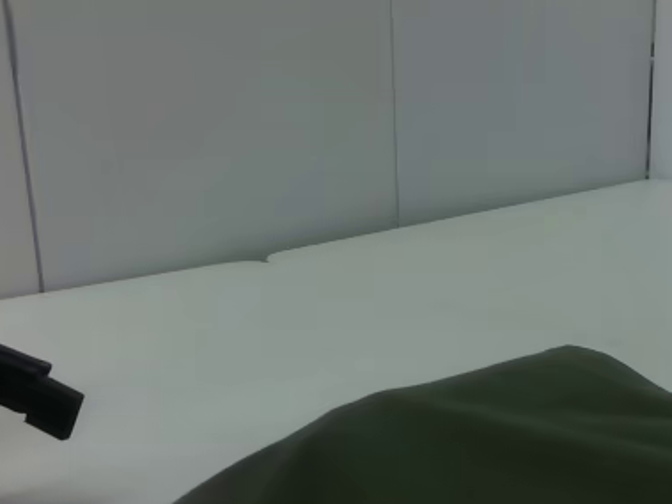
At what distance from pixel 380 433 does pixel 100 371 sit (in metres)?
0.335

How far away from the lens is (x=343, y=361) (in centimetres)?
65.6

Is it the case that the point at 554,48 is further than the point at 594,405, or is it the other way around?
the point at 554,48

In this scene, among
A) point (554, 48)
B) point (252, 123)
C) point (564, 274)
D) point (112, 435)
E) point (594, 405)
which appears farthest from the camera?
point (554, 48)

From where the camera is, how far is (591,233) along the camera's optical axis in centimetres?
100.3

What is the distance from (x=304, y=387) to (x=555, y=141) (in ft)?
2.317

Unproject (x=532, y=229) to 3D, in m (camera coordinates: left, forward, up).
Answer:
(-0.192, 1.041, 0.022)

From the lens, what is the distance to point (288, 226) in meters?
1.031

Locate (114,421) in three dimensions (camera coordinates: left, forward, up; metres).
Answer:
(0.118, 0.575, -0.090)

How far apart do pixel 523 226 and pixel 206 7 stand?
1.214ft

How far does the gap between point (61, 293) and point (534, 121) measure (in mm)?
578

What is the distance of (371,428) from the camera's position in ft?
1.225

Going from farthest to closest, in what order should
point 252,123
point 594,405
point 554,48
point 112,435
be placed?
point 554,48
point 252,123
point 112,435
point 594,405

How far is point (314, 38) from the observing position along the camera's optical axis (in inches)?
40.18

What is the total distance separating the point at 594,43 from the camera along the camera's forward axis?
1.241 metres

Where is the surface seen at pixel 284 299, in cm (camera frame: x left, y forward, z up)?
(3.9, 82.4, -3.6)

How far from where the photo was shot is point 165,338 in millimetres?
733

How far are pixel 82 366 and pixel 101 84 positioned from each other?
1.019 ft

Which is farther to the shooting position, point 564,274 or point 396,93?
point 396,93

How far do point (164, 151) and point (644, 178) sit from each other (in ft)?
2.134

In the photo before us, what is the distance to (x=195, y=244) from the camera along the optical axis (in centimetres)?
97.3

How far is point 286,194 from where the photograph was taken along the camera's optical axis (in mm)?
1024

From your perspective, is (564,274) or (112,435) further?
(564,274)
